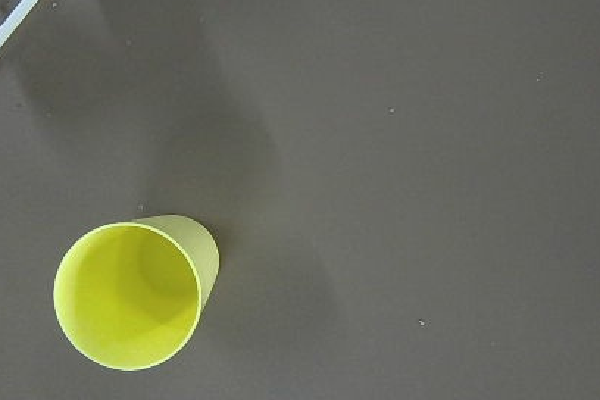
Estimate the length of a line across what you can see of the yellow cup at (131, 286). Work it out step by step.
Physical size: about 8.3 cm
Edge pixels: (63, 259), (200, 313)
Size in pixels = sqrt((200 - 63)^2 + (313 - 259)^2) = 147 px
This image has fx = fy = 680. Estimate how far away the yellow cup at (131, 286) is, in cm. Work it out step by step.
Depth = focal length * physical size / size in pixels = 680 * 8.3 / 147 = 38.4 cm
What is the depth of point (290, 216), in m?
0.421
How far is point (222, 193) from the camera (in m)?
0.422
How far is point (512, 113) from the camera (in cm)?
41.5
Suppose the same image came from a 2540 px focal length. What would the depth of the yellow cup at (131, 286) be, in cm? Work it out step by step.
Depth = focal length * physical size / size in pixels = 2540 * 8.3 / 147 = 143.4 cm
